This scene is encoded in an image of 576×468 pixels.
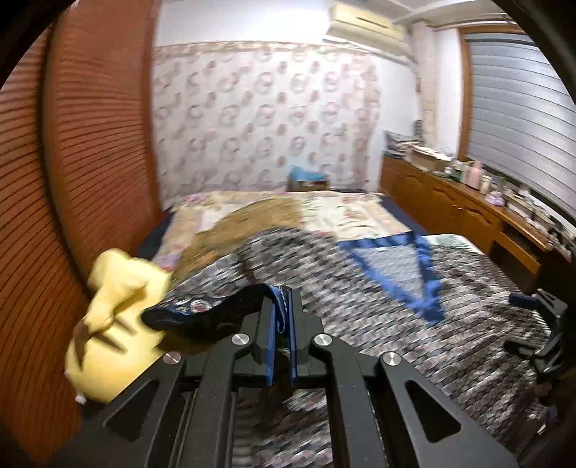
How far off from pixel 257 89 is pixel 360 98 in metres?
1.014

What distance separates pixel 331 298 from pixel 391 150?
2.272 m

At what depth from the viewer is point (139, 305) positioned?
394mm

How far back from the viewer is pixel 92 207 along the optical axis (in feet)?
1.694

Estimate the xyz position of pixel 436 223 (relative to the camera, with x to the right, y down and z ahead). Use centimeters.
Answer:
(122.2, -14.9, 145.0)

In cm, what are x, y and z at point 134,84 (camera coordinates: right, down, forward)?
(-69.4, -74.4, 67.2)

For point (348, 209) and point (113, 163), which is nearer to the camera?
point (113, 163)

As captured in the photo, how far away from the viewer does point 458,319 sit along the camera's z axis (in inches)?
10.02

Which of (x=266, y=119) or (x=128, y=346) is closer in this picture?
(x=128, y=346)

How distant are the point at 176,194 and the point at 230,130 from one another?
866 mm

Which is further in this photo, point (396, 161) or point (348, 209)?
point (396, 161)

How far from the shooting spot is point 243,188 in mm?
2133

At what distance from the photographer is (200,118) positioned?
1.786 m

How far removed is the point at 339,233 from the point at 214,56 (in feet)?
6.584

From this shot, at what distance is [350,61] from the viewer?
1593mm

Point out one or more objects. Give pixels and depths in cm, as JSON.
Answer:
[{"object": "yellow plush toy", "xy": [112, 317], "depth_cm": 32.1}]

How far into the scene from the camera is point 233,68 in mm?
1591

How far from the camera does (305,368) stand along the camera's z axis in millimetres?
65
